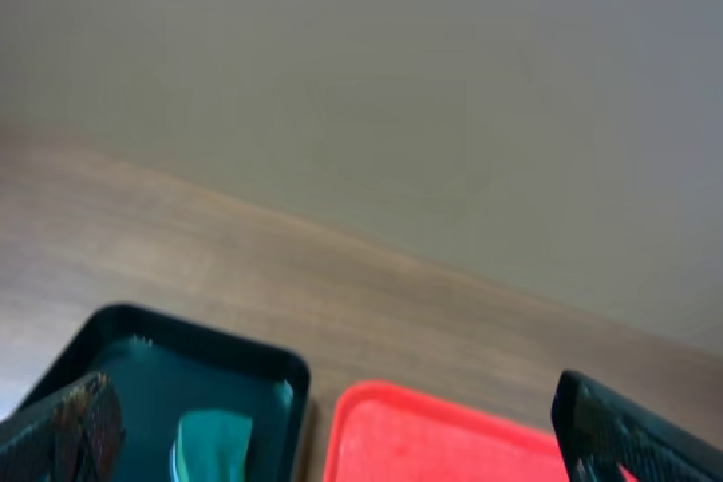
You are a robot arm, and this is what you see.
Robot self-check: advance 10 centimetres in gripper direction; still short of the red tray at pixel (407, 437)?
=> Yep
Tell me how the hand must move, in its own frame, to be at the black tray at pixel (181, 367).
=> Using the gripper's own axes, the move from the fingertips to the black tray at pixel (181, 367) is 13.6 centimetres to the left, 19.0 centimetres down and 21.8 centimetres forward.
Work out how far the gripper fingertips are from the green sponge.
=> The green sponge is 25.5 centimetres away.
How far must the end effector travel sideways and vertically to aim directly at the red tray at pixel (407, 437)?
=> Roughly 6.3 centimetres to the right and 25.6 centimetres down.
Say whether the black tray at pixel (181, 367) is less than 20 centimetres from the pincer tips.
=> Nope
